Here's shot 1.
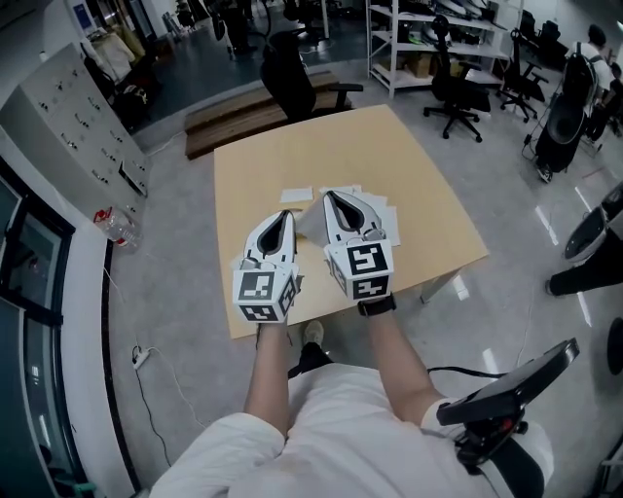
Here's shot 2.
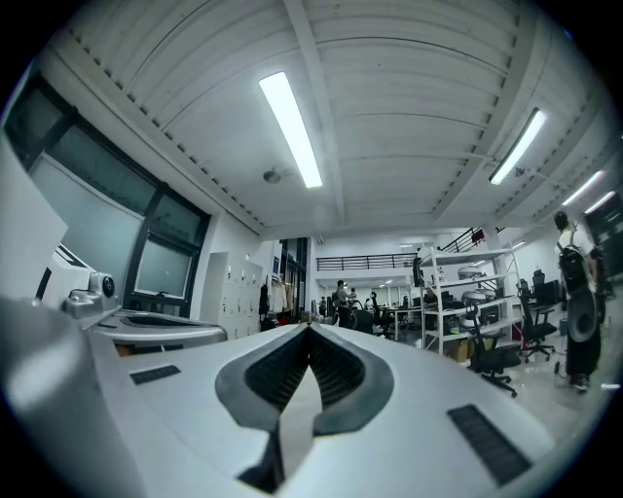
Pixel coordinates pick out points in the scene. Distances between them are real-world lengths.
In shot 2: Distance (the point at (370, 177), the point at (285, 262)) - 3.30 metres
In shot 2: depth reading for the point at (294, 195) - 2.24 metres
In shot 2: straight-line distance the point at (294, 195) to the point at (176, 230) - 1.91 metres
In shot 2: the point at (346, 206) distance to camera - 2.44 metres
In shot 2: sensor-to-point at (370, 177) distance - 1.80 metres
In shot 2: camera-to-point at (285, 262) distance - 4.36 metres
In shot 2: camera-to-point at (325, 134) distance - 1.13 metres
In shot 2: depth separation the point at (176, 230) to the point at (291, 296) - 1.79 metres
